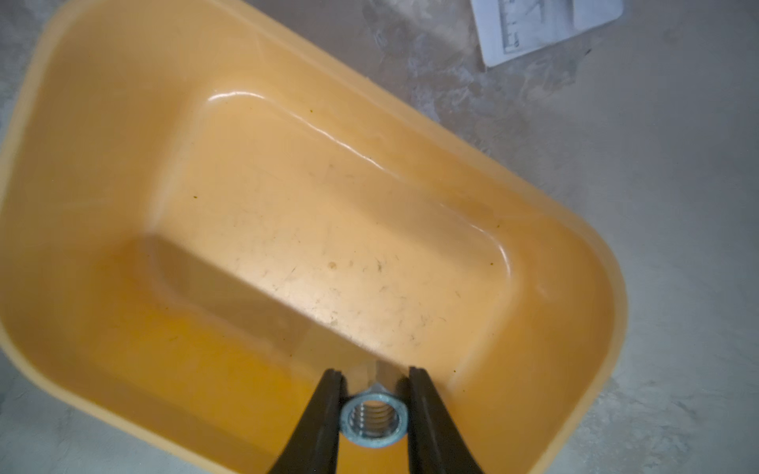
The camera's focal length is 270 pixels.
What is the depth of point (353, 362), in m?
0.18
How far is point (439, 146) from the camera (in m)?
0.10
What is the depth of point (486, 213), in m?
0.16
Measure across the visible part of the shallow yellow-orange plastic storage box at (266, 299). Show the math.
Real size: about 16.6 cm
Edges: (173, 452), (392, 96)
Apparent size = sqrt((392 - 173)^2 + (452 - 96)^2) = 418 px
